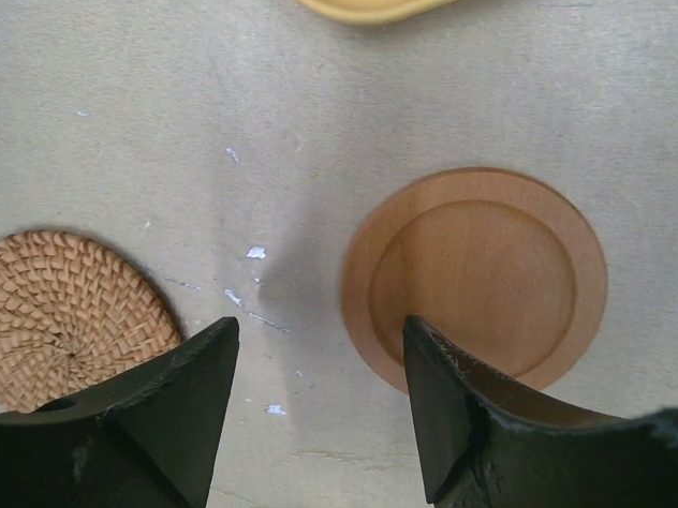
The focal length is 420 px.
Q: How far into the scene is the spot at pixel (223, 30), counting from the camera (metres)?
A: 0.136
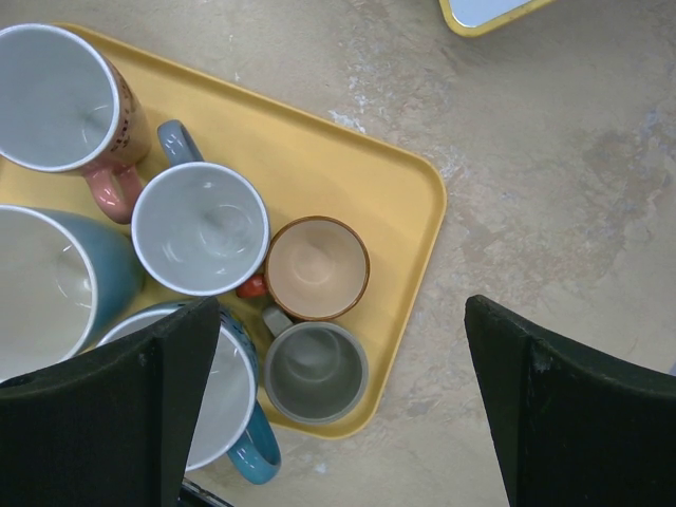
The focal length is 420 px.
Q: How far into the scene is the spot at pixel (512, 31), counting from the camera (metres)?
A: 0.318
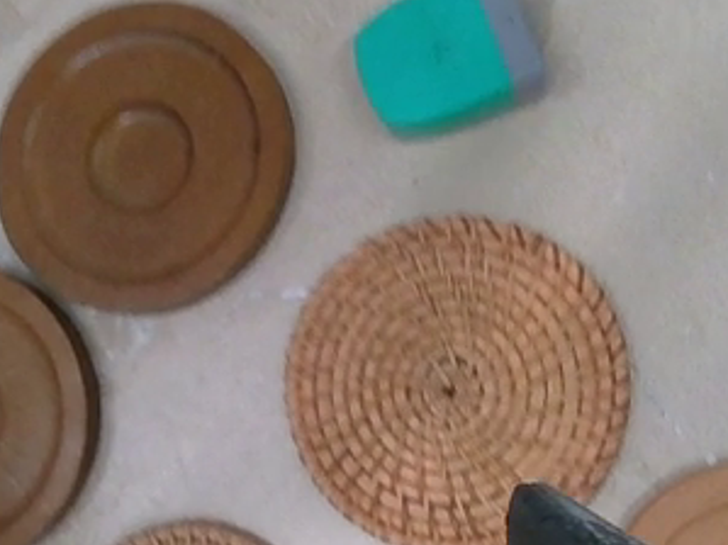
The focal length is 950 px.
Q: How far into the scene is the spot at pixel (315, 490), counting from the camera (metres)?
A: 0.308
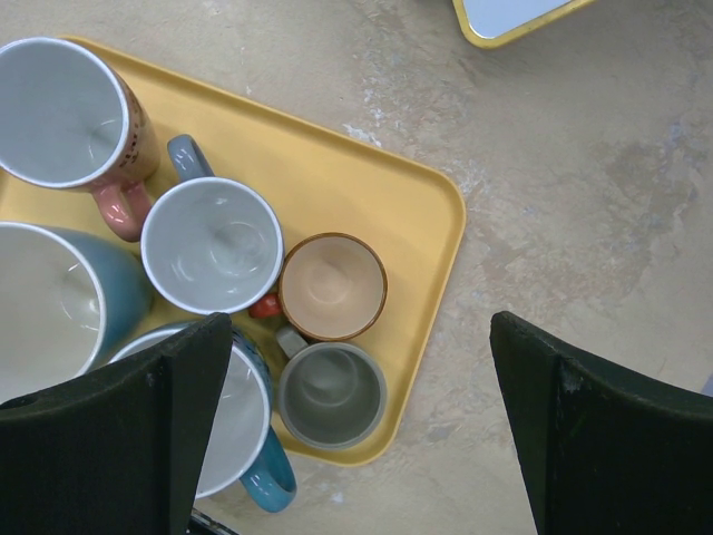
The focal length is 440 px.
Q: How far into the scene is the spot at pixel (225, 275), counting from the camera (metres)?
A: 0.288
